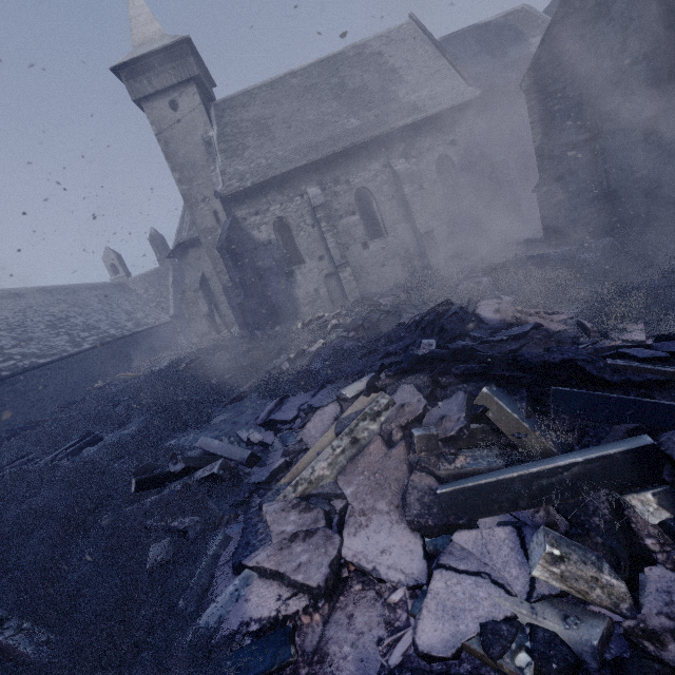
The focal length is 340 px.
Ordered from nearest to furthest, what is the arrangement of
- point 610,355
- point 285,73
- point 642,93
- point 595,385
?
point 595,385 < point 610,355 < point 642,93 < point 285,73

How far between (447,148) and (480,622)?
18.9 metres

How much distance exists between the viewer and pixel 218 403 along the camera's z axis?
7.92m

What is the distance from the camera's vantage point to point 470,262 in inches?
548

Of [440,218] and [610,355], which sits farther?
[440,218]

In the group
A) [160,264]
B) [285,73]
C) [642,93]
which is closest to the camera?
[642,93]

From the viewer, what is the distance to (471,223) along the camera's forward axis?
17.3 metres

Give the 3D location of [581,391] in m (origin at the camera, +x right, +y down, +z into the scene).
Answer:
(1.88, 0.42, 2.60)

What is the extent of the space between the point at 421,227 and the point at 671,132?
9.55 m

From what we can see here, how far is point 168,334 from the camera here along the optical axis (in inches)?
1259

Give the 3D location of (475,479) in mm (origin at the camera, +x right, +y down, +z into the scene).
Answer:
(1016, 1047, 2492)

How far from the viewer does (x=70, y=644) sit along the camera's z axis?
2.37 meters

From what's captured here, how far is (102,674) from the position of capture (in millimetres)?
2104

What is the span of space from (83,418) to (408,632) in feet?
42.2

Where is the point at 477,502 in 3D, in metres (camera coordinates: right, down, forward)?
(0.99, 1.17, 2.39)

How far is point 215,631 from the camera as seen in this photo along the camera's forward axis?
2.40 metres

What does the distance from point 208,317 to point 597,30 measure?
2232 cm

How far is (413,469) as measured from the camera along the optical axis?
2.81 meters

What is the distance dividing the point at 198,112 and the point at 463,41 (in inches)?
588

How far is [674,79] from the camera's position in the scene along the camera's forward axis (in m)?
7.08

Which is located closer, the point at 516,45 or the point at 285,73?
the point at 516,45

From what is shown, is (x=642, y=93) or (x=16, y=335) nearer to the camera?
(x=642, y=93)

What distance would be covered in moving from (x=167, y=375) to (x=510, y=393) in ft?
50.9
